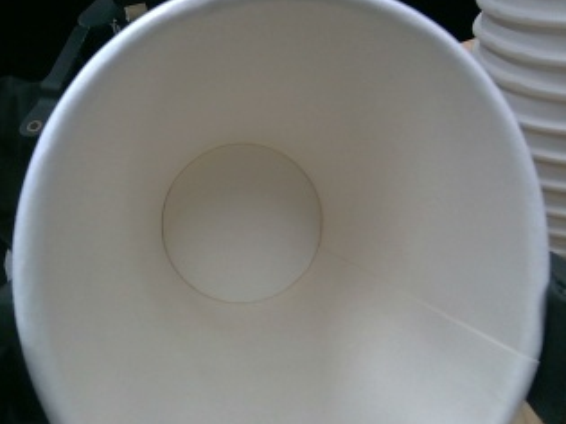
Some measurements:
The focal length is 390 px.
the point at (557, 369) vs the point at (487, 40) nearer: The point at (557, 369).
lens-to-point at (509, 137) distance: 0.073 meters.
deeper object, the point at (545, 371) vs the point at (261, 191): The point at (261, 191).
